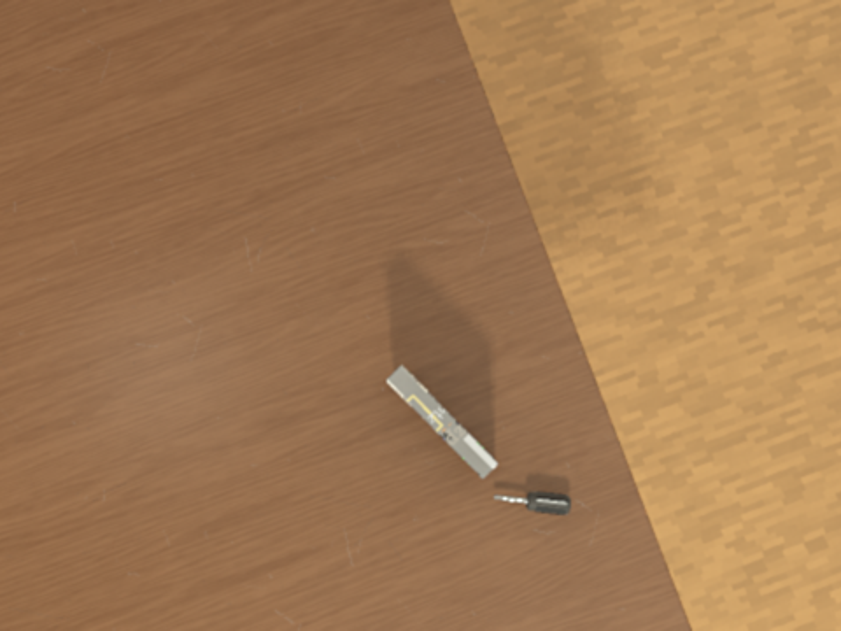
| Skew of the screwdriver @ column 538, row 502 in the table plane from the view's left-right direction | 7° |
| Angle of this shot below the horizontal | 81° |
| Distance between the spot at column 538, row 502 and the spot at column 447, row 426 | 5.7 in |
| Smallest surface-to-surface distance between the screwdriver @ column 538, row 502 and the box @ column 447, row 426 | 0.9 in |
